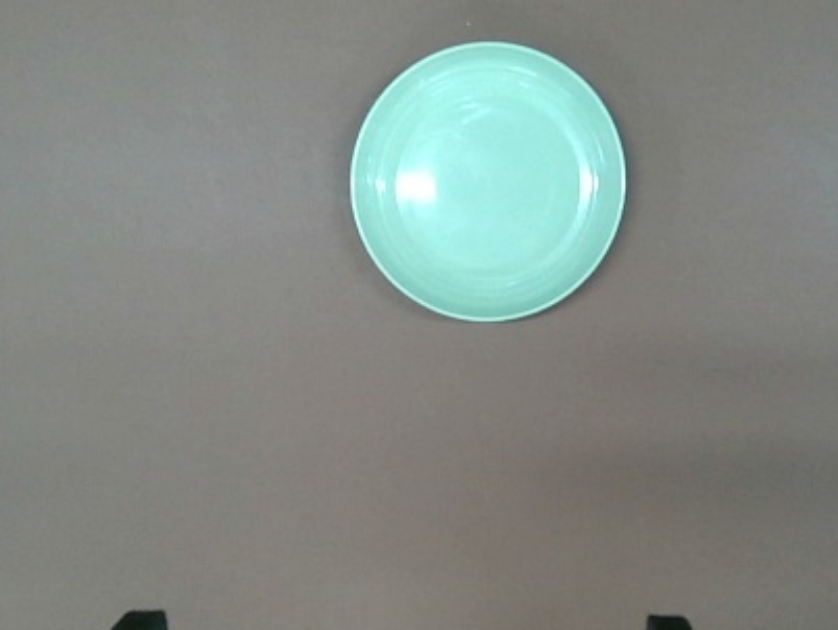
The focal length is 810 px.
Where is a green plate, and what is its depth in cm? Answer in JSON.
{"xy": [486, 180], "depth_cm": 60.6}
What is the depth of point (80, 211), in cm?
62.6
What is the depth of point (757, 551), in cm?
64.0
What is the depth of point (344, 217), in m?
0.619
